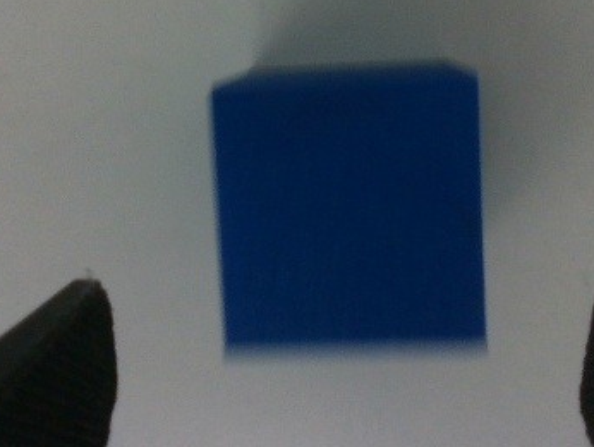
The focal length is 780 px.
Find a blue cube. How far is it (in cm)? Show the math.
Location: (349, 148)
Opposite edges: (218, 212), (480, 201)
Apparent span = sqrt((480 - 218)^2 + (212 - 201)^2) = 262 px
True span ≈ 4.8 cm
Depth = focal length * true span / apparent span = 780 * 4.8 / 262 = 14.3 cm
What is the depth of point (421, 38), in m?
0.19
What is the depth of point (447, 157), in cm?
13.9
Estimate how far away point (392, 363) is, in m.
0.20
